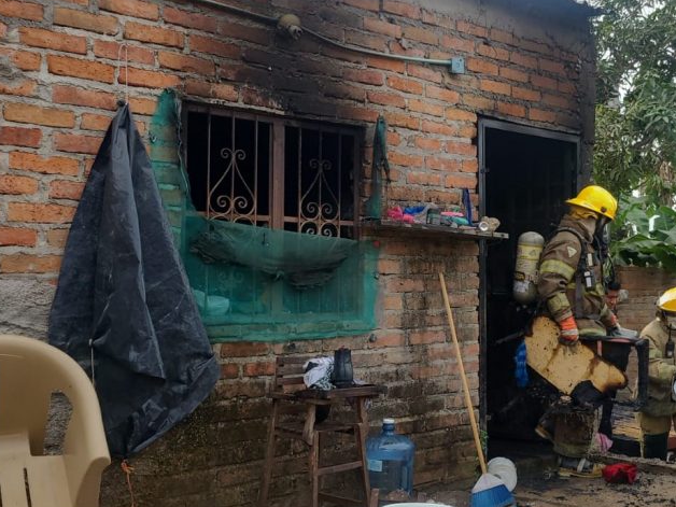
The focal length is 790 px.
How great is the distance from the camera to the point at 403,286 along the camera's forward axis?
5.40 m

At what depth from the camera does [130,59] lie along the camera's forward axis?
434 cm

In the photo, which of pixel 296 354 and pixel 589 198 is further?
pixel 589 198

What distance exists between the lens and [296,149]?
512cm

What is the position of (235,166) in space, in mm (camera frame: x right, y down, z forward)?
(-600, -512, 4664)

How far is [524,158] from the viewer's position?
23.9ft

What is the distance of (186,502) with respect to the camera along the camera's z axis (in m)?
4.47

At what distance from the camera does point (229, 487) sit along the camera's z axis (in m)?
4.62

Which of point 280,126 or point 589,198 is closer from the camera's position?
point 280,126

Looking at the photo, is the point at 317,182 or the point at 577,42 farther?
the point at 577,42

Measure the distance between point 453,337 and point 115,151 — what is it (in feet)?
8.70

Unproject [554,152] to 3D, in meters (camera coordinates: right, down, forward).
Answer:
(1.92, -0.90, 6.85)

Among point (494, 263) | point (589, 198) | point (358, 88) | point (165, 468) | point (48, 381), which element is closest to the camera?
point (48, 381)

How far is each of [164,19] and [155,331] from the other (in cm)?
173

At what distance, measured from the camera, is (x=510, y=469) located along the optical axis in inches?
223

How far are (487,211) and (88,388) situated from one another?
5.00 meters

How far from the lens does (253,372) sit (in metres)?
4.74

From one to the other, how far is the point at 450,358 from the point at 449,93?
193cm

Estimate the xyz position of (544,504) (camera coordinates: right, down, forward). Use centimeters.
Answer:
(146, 178, 552)

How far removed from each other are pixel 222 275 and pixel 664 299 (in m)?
4.62

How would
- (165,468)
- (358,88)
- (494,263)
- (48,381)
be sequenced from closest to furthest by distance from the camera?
(48,381), (165,468), (358,88), (494,263)

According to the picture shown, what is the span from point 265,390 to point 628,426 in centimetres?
605

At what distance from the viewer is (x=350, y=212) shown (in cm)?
526
